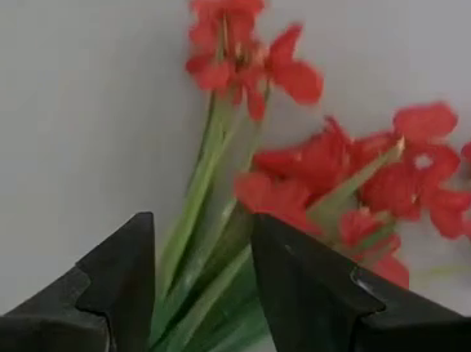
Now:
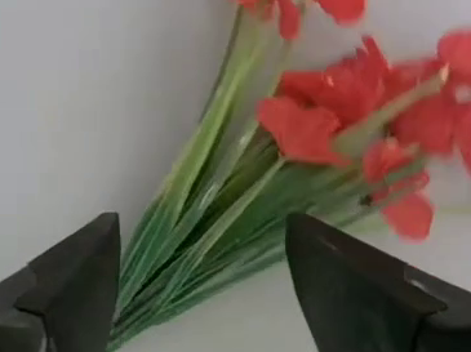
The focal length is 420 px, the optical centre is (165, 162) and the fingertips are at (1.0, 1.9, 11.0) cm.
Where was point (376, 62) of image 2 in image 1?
[339, 138]
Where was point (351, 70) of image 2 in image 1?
[317, 146]
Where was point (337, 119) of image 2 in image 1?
[309, 190]
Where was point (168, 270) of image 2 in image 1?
[160, 349]
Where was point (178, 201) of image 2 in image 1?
[167, 276]
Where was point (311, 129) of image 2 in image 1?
[286, 200]
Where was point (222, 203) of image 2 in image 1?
[210, 275]
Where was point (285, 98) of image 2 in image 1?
[260, 173]
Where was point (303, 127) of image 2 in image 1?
[279, 198]
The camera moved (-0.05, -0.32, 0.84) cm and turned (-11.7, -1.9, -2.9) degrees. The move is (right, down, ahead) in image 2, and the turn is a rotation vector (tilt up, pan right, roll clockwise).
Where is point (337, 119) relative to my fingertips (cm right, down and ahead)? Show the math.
Match in image 1: (309, 190)
Lens distortion: small
With the camera's turn undone = (309, 190) rotated by (11.7, 1.9, 2.9) degrees = (326, 111)
Shift in x = 326 - 337 = -11 px
Pixels from centre = 326 - 165 = 161 px
Depth = (focal length * move right - pixels from centre * move ahead) / shift = (420 * (-0.05) - 161 * 0.84) / (-11) = (-21 - 135.24) / (-11) = -156.24 / (-11) = 14.2 cm
Right of the camera = (x - centre x) * depth / focal length = (337 - 165) * 14.2 / 420 = 5.8 cm
Down from the camera = (y - centre y) * depth / focal length = (119 - 162) * 14.2 / 420 = -1.5 cm
Offset = (right, down, depth) - fingertips = (5.8, -1.5, 14.2) - (1.0, 1.9, 11.0) = (4.8, -3.4, 3.2) cm
Would closing now pinch that exact spot? no
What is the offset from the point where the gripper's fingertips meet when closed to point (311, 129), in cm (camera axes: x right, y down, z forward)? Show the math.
Match in image 1: (286, 200)
Lens distortion: small
With the camera's turn undone = (286, 200) rotated by (11.7, 1.9, 2.9) degrees = (301, 120)
Shift in x = 301 - 311 = -10 px
Pixels from centre = 301 - 165 = 136 px
Depth = (focal length * move right - pixels from centre * move ahead) / shift = (420 * (-0.05) - 136 * 0.84) / (-10) = (-21 - 114.24) / (-10) = -135.24 / (-10) = 13.5 cm
Right of the camera = (x - centre x) * depth / focal length = (311 - 165) * 13.5 / 420 = 4.7 cm
Down from the camera = (y - centre y) * depth / focal length = (129 - 162) * 13.5 / 420 = -1.1 cm
Offset = (right, down, depth) - fingertips = (4.7, -1.1, 13.5) - (1.0, 1.9, 11.0) = (3.7, -3.0, 2.5) cm
Would closing now pinch that exact spot? no
